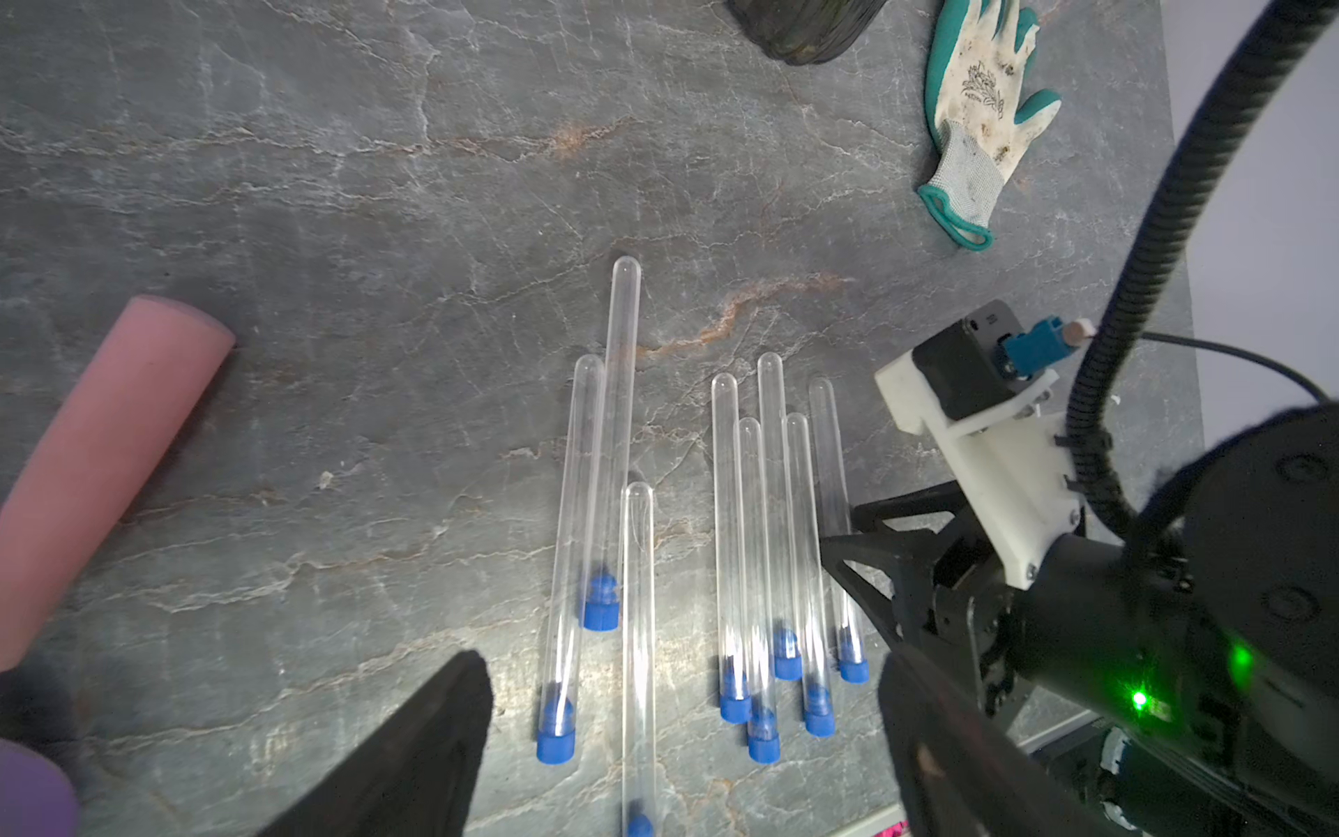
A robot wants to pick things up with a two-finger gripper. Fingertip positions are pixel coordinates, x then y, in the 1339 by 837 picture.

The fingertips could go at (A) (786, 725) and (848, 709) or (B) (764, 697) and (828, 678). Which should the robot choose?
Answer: A

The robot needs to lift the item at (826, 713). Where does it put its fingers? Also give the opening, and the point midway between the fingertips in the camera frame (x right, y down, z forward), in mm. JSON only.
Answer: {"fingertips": [[791, 709], [842, 709]], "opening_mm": 36, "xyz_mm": [78, 152, 258]}

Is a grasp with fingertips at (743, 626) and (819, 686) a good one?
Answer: Yes

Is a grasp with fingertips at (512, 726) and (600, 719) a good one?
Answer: Yes

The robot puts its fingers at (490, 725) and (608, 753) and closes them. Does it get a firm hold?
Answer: Yes

